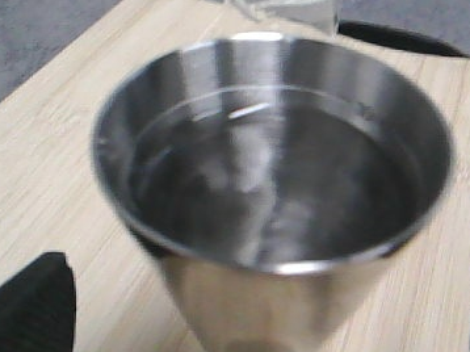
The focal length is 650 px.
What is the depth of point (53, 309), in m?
0.100
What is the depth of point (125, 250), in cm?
21.1
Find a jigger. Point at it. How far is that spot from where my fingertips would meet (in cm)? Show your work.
Where the fingertips would meet: at (278, 302), depth: about 11.6 cm
Jigger: at (272, 164), depth: about 11.1 cm
Ahead = object depth - fingertip depth = 11.1 - 11.6 = -0.5 cm
Right of the fingertips: about -0.1 cm
Down from the fingertips: about -2.5 cm
Distance = sqrt(ahead^2 + right^2 + down^2) = sqrt((-0.5)^2 + (-0.1)^2 + (-2.5)^2) = 2.6 cm
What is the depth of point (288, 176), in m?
0.110
